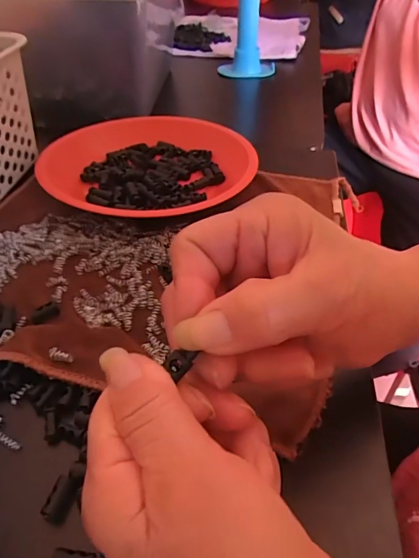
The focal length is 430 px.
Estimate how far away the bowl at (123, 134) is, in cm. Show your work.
Endpoints: (35, 167), (258, 167)
True size ≈ 21.2 cm
Size in the image = 258 - 35 = 223 px
Distance = focal length · true size / size in the image = 430 · 21.2 / 223 = 40.9 cm
